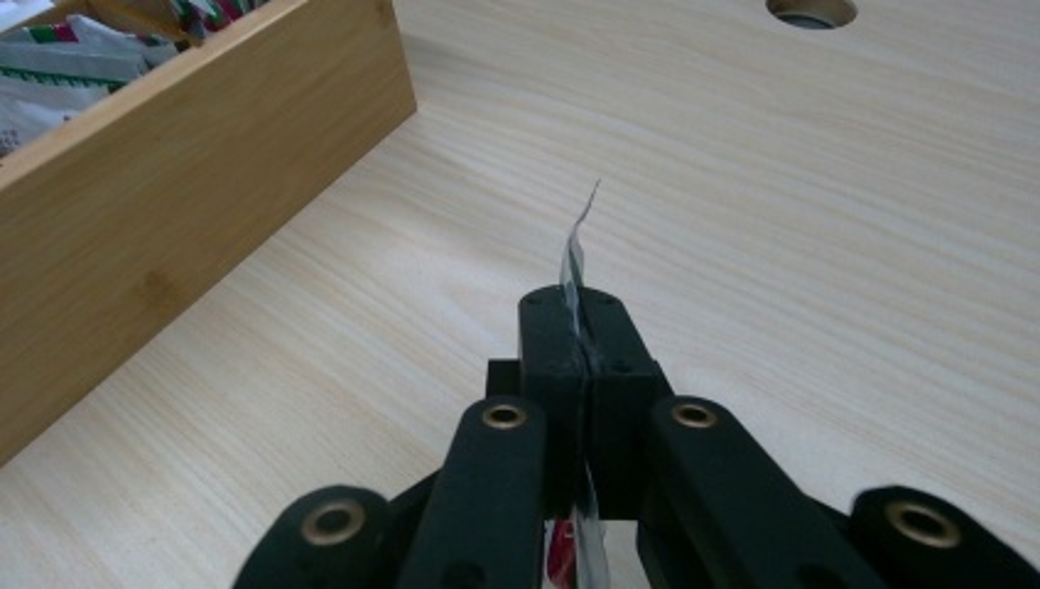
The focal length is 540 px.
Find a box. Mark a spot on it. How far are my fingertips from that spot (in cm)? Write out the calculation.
Where the fingertips would meet: pixel (561, 325), depth ≈ 11.2 cm
Box: pixel (158, 187), depth ≈ 17.8 cm
Ahead = object depth − fingertip depth = 17.8 − 11.2 = 6.6 cm
Right of the fingertips ≈ -13.0 cm
Down from the fingertips ≈ -4.2 cm
Total distance = √(ahead² + right² + down²) = √(6.6² + (-13.0)² + (-4.2)²) = 15.2 cm
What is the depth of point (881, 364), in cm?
18.2
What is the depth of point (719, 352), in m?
0.188
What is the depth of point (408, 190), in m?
0.240
